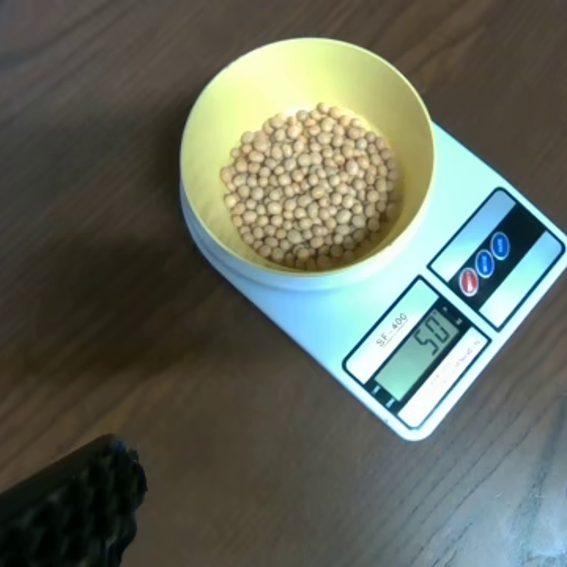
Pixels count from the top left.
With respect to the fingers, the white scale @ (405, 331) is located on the right.
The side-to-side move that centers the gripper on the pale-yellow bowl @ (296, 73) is 3.3 centimetres to the left.
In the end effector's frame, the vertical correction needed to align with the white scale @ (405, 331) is 7.7 centimetres down.
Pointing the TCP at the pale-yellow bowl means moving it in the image up.
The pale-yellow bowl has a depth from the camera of 26.8 centimetres.
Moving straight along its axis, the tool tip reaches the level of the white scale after 17.4 centimetres.
